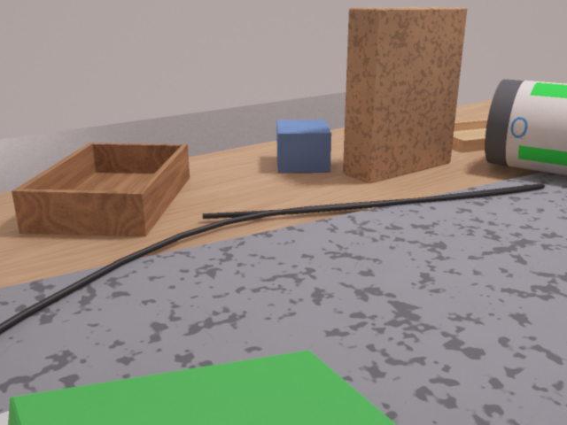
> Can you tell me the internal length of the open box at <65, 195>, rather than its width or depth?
Roughly 3.8 inches
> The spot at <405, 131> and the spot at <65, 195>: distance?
Roughly 9.0 inches
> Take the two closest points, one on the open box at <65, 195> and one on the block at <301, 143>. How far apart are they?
Roughly 2.5 inches
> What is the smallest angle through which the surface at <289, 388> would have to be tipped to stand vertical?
Roughly 77°
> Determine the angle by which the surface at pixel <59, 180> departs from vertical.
Roughly 0°
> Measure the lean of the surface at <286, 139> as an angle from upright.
Roughly 0°
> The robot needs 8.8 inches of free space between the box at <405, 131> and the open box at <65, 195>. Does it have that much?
No
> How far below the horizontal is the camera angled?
Roughly 21°
